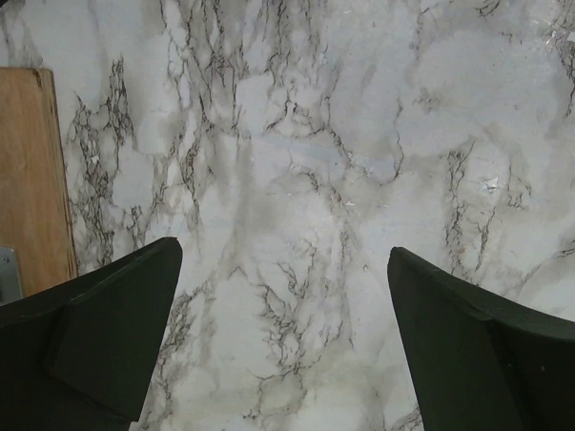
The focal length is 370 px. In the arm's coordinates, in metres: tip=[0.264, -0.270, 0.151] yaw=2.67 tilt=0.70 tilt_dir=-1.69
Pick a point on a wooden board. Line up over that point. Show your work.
Wooden board: pixel (27, 216)
Going straight down, the gripper lands at: (335, 195)
Offset right in the image ≈ -0.291 m
Offset up in the image ≈ -0.033 m
Image right, in the arm's axes = (cos(yaw), sin(yaw)) = (cos(2.67), sin(2.67)) = (-0.891, 0.454)
Image up, in the arm's axes = (-sin(yaw), cos(yaw)) = (-0.454, -0.891)
Move = offset right × image right + offset up × image up = -0.291 × (-0.891, 0.454) + (-0.033) × (-0.454, -0.891) = (0.274, -0.103) m
Goal = tip + move = (0.264, -0.270) + (0.274, -0.103) = (0.538, -0.373) m
Distance to move = √(0.274² + (-0.103)²) = 0.293 m
Lined up before the move (within 0.02 m)? 0.293 ≥ 0.02, so no
